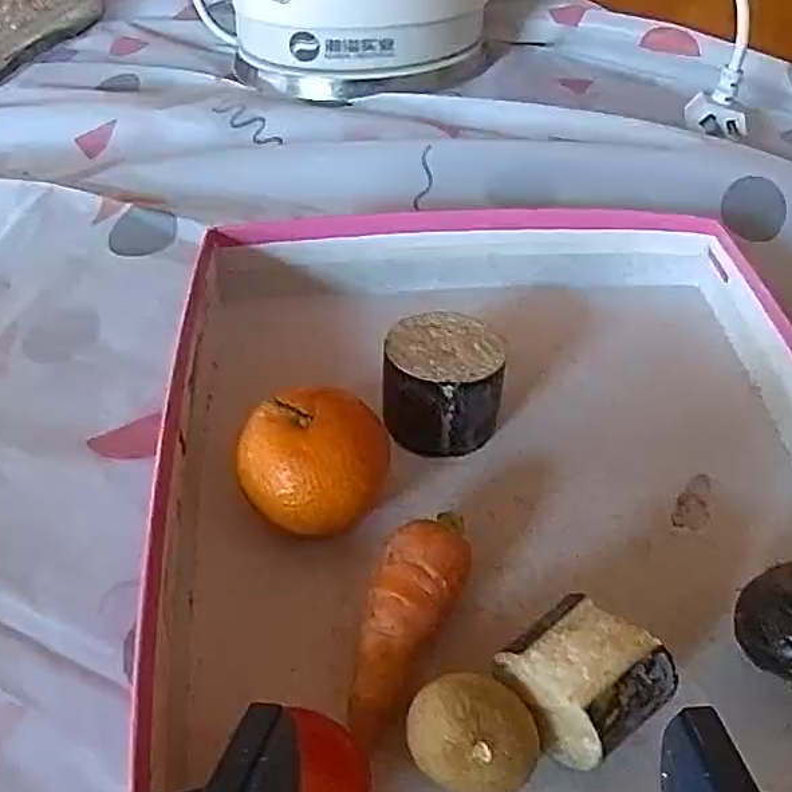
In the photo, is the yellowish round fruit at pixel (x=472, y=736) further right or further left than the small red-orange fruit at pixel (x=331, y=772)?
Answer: Right.
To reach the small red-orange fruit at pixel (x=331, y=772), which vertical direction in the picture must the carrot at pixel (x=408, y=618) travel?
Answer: Down.
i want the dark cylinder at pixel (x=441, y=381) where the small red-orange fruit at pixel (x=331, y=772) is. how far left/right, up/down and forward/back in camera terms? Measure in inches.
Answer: Left by 0.8 inches, down by 3.4 inches, back by 2.5 inches.
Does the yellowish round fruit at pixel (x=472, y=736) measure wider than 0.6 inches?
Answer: Yes.
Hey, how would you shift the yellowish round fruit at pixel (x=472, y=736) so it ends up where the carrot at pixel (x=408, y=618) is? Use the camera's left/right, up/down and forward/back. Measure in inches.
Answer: Left by 0.6 inches, up by 0.8 inches, forward by 1.0 inches.
